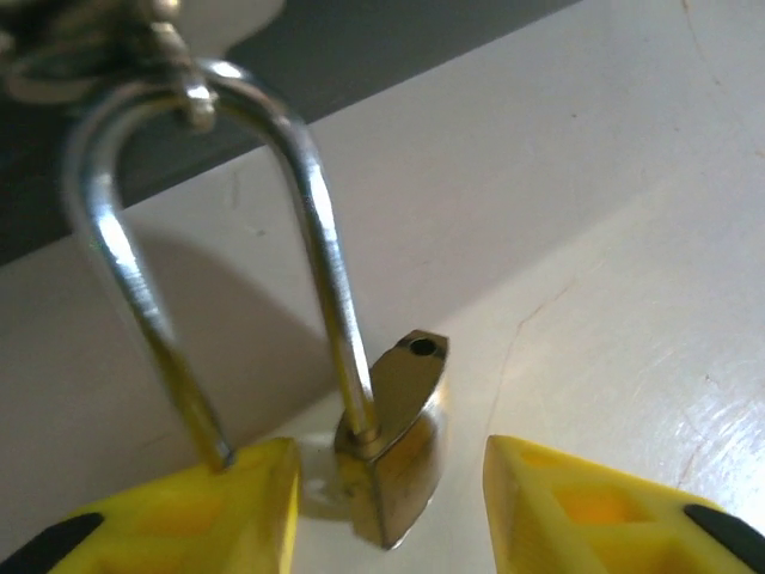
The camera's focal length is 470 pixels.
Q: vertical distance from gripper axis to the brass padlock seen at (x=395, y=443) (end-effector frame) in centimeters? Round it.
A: 2 cm up
